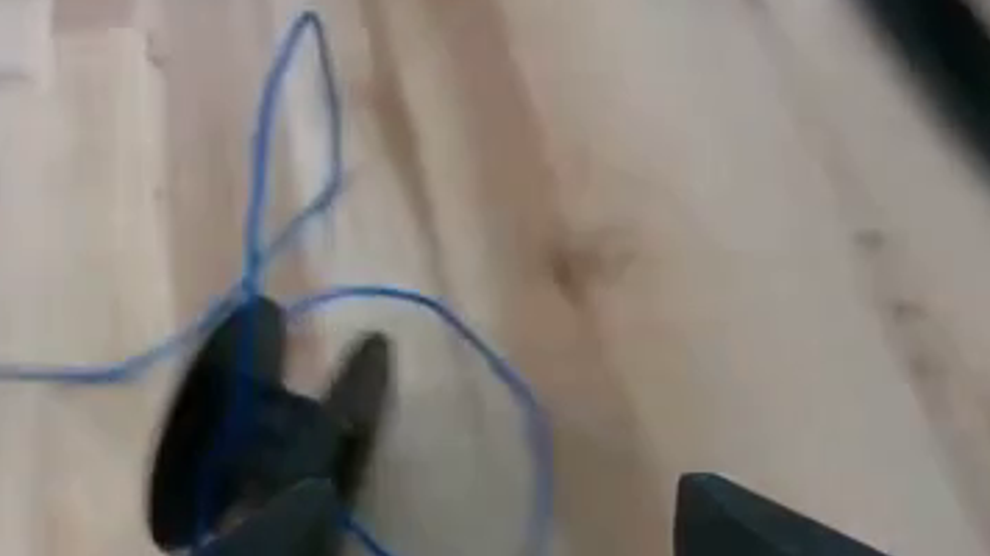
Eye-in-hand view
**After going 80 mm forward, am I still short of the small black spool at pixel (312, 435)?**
Yes.

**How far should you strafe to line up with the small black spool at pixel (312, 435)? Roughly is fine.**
Left by 0.04 m.

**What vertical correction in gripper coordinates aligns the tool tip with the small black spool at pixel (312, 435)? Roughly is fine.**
Down by 0.04 m.

